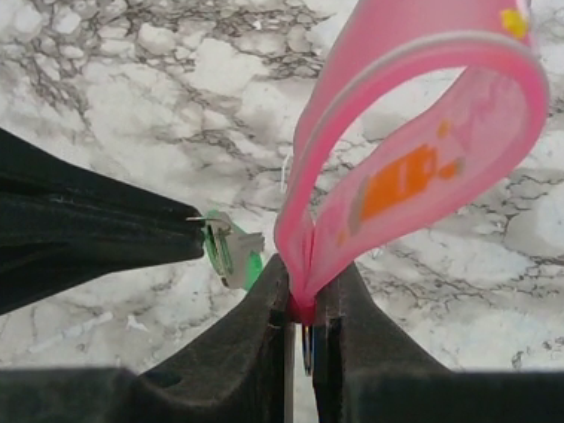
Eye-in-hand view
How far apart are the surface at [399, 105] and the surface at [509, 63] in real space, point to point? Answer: ~305 millimetres
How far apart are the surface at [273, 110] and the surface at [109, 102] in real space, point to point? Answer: ~134 millimetres
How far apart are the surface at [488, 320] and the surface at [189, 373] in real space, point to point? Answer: ~263 millimetres
